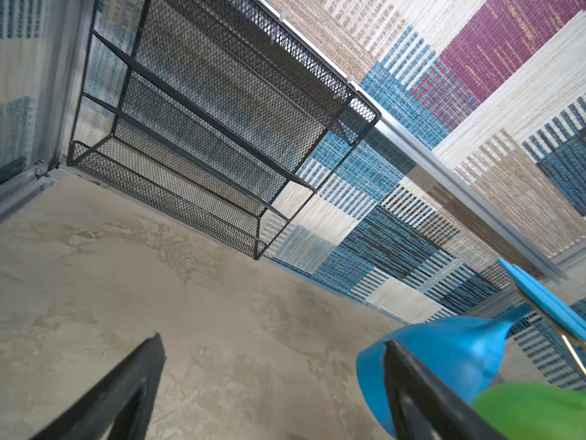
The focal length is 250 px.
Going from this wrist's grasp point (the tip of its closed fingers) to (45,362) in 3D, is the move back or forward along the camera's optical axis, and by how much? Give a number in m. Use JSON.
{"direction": "forward", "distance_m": 0.149}

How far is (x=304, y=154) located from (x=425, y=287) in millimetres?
577

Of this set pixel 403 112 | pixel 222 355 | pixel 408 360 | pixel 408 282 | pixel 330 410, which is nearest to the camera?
pixel 408 360

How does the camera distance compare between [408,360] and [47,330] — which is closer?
[408,360]

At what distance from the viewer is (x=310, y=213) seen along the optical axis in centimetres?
59.5

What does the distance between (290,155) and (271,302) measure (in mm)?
288

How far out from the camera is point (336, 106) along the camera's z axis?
417 mm

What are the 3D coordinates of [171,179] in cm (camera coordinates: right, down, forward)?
(-23.9, -7.4, 45.9)

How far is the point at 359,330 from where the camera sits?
2.145 feet

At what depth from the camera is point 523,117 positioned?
512 millimetres

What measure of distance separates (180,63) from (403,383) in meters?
0.472

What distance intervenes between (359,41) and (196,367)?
20.84 inches

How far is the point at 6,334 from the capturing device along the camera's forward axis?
0.775 ft

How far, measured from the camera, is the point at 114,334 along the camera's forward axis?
0.983 feet

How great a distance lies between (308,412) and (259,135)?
0.456 meters

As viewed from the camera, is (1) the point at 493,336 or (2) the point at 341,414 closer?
(1) the point at 493,336

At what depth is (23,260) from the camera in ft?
0.938

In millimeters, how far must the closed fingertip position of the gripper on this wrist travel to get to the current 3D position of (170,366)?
303

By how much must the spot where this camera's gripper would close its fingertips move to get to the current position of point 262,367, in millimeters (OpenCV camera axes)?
(-43, 176, 309)

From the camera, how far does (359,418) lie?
0.465 m

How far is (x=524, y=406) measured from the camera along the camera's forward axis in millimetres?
318

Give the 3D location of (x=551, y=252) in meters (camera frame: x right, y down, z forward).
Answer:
(0.712, 0.083, 0.753)

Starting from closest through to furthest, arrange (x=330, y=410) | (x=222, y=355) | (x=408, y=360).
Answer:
(x=408, y=360) → (x=222, y=355) → (x=330, y=410)

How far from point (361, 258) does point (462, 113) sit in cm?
37.7

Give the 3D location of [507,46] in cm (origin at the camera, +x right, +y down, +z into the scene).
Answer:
(35.3, -27.0, 43.4)

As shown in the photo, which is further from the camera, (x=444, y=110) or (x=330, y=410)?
(x=444, y=110)

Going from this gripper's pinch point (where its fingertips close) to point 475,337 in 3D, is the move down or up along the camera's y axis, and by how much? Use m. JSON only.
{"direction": "down", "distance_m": 0.047}
